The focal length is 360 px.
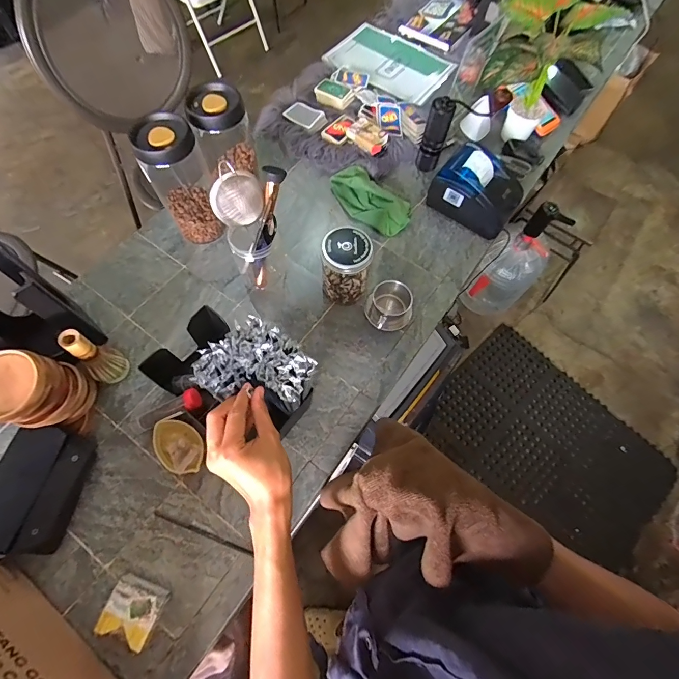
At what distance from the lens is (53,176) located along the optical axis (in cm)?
219.1

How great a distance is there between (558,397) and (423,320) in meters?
1.376

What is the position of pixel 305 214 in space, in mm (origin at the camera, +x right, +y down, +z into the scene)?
(-79, -289, 840)

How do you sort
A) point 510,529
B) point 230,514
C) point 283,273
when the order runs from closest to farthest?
point 510,529 < point 230,514 < point 283,273

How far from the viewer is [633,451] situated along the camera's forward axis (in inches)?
65.85

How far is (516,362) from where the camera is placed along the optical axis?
70.46 inches

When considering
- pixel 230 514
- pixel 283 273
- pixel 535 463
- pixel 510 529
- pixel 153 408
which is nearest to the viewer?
pixel 510 529

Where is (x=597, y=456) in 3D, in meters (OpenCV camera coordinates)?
(1.177, 0.532, 1.656)

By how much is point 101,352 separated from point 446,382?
56.25 inches

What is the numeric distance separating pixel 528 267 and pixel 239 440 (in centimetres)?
151.2

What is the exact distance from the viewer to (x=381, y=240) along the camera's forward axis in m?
0.807

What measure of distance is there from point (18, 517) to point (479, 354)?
5.569 ft

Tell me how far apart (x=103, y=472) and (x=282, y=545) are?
382 mm

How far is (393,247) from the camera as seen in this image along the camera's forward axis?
80.1cm

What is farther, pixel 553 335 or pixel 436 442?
pixel 553 335

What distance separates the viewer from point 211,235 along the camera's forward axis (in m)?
0.780

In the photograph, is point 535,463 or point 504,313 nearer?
point 535,463

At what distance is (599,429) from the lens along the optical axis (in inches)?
67.07

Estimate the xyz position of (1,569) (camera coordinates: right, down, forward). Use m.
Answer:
(-0.477, 0.325, 0.513)

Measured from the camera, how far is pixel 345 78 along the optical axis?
98.2 cm

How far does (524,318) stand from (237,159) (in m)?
1.625

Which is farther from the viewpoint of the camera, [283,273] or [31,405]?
[283,273]

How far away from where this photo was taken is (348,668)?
45.4 cm
